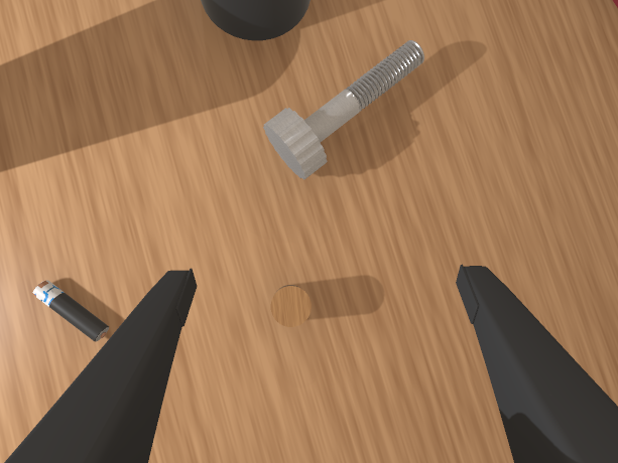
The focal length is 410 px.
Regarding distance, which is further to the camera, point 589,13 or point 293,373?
point 589,13

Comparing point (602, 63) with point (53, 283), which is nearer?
point (53, 283)

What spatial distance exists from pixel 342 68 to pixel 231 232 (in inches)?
4.91

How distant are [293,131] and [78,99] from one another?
13.9cm

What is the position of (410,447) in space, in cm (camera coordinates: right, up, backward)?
(5.9, -12.5, -23.7)

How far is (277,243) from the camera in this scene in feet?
0.80

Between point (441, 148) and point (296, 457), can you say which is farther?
point (441, 148)

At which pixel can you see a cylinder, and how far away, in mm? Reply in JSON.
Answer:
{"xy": [290, 306], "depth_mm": 216}

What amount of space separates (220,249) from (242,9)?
0.14m

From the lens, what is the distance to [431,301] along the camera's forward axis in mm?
247

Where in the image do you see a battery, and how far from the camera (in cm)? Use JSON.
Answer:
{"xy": [71, 310], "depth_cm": 22.4}

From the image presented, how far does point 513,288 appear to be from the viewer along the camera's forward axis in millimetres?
251

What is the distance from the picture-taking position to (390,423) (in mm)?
238

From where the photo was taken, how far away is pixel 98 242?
9.38 inches

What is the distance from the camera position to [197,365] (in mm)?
235

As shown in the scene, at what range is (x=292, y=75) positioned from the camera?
0.26m

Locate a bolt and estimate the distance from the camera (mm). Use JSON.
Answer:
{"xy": [338, 111], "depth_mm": 228}

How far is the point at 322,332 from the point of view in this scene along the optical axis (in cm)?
24.1

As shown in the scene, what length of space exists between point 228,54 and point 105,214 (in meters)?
0.12

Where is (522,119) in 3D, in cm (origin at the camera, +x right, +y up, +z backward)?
(13.7, 7.2, -26.2)
